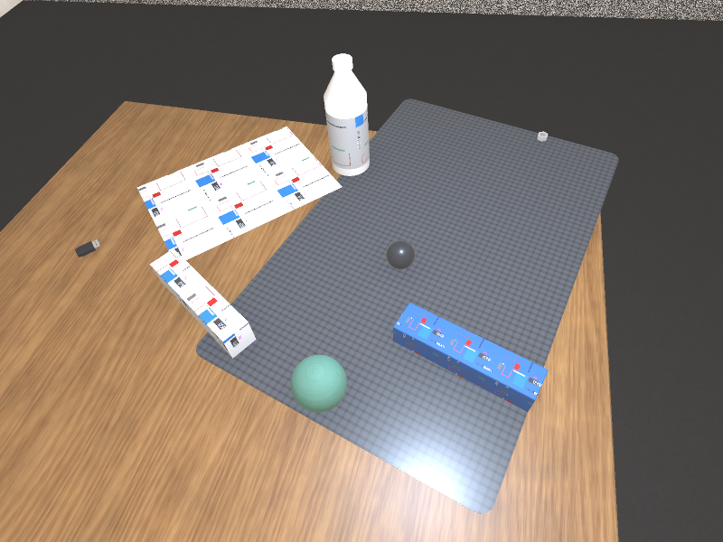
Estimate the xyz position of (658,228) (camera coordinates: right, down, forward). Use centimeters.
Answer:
(109.9, -15.6, 173.6)

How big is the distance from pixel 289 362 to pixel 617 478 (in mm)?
1077

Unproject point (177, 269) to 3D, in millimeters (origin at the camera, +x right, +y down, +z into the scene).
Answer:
(-255, -2, 650)

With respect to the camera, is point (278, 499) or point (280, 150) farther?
point (280, 150)

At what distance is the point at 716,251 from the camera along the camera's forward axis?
1.661 meters

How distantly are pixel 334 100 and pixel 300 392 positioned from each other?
43.6cm

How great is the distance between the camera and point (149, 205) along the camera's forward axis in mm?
798

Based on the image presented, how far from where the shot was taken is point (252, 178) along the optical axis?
82.7 centimetres

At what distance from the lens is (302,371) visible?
53.1 cm

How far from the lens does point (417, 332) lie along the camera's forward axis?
1.911 feet

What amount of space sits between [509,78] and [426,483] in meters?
2.328

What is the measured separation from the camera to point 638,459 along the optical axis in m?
1.258

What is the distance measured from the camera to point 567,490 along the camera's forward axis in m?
0.502

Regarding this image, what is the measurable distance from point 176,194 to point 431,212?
438 millimetres

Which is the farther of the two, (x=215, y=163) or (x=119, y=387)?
(x=215, y=163)

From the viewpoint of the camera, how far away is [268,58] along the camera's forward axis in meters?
2.615

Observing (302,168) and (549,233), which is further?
(302,168)
